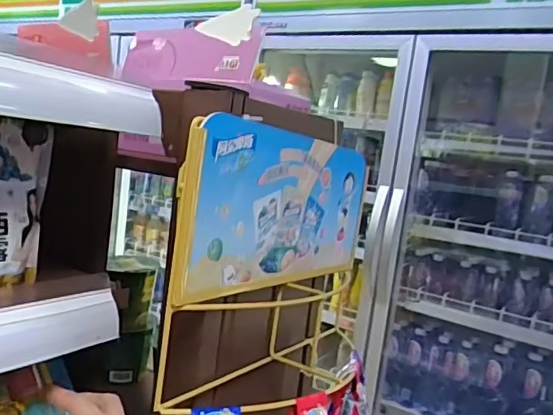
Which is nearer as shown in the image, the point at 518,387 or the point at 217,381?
the point at 217,381

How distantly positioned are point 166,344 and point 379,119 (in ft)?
4.742

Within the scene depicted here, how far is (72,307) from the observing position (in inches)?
16.58

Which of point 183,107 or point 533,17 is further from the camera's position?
point 533,17

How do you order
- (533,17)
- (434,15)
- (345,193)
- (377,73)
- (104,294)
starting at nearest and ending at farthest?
(104,294) < (345,193) < (533,17) < (434,15) < (377,73)

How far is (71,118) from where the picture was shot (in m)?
0.437

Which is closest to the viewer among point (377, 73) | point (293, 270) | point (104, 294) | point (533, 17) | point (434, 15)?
point (104, 294)

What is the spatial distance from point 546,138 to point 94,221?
1.417 metres

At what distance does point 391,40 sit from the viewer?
1.676 meters

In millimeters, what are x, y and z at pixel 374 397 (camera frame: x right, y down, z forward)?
(309, 599, 1700)

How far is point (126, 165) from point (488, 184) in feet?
5.823

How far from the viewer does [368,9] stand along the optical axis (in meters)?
1.709

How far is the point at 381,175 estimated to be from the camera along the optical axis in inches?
64.59

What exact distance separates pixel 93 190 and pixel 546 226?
146.0 cm

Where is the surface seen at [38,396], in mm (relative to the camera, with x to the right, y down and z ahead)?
(-201, 160, 448)

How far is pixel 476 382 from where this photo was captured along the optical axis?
5.538 ft

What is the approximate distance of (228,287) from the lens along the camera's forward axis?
0.465 metres

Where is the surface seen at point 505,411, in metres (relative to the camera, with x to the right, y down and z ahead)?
(0.696, 0.620, 1.651)

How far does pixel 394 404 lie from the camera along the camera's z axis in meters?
1.745

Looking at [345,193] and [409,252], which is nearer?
[345,193]

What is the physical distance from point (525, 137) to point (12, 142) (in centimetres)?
156.1

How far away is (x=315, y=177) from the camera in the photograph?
0.573m

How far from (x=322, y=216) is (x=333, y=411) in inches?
8.18
